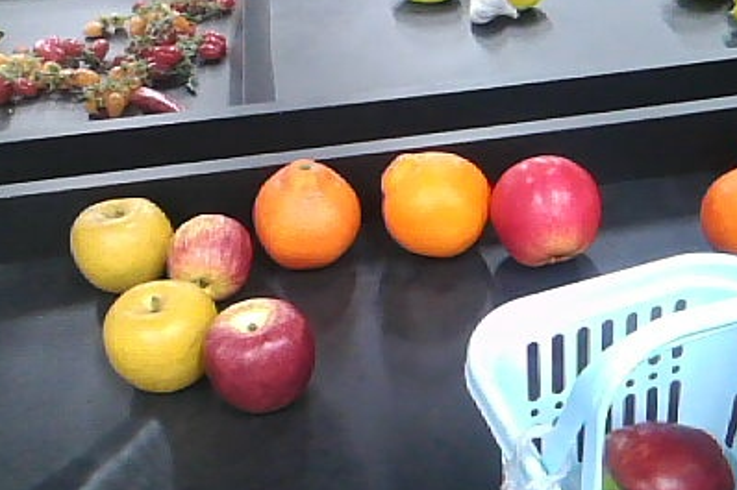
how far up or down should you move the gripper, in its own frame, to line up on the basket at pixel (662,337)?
9.0 centimeters down
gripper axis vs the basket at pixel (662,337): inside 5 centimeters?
No
